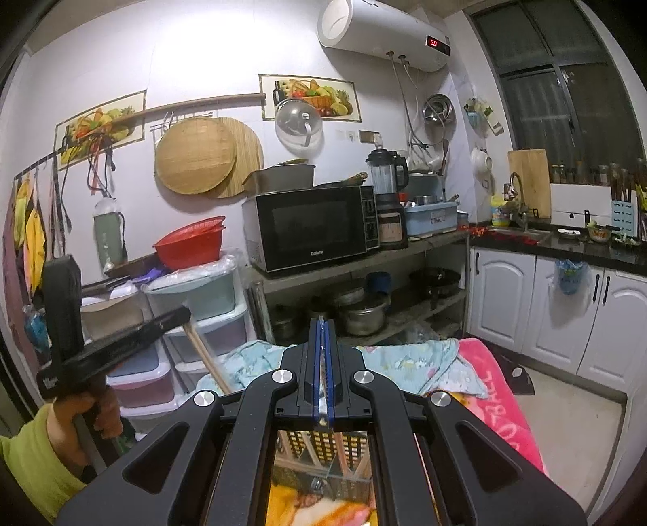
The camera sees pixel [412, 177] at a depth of 1.2 metres.
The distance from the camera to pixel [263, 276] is 0.9 metres.
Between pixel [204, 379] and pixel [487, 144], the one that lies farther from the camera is pixel [487, 144].
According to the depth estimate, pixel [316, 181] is 1.2 metres from the camera.
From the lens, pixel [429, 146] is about 1.5 metres away.
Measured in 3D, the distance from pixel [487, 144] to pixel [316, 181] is 1.4 metres.
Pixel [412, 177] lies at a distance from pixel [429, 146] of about 0.5 metres.
